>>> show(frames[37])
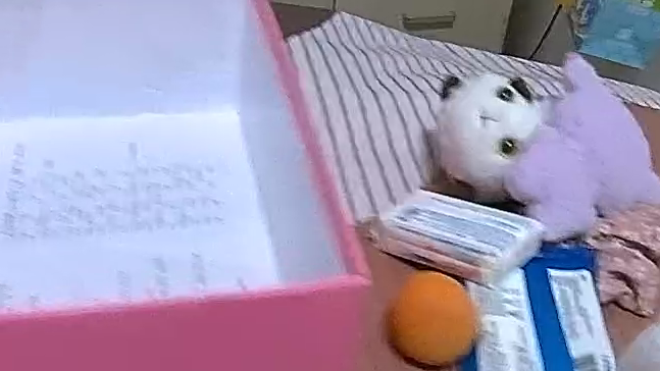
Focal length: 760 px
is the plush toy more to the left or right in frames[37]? right
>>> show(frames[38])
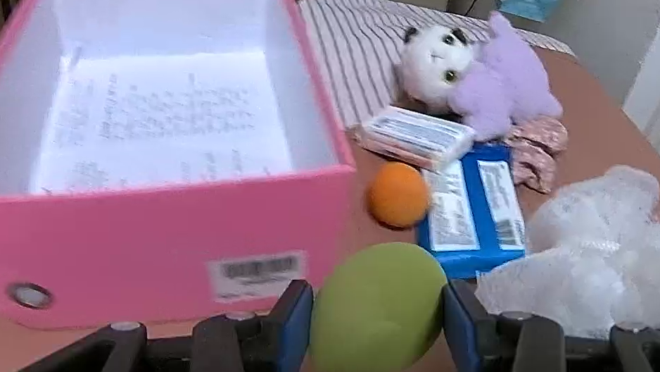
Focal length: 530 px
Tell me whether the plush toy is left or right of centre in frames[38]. right
